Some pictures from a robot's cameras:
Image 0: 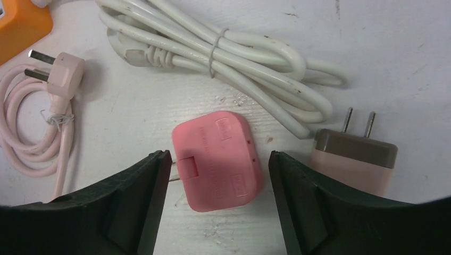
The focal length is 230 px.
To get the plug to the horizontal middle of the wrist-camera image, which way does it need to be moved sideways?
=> left
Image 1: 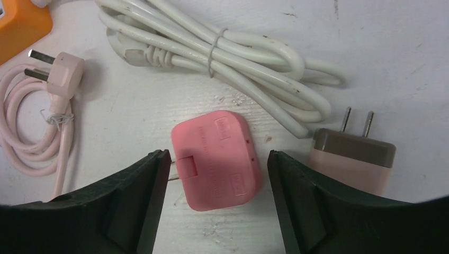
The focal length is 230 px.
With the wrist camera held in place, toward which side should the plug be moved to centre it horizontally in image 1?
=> left
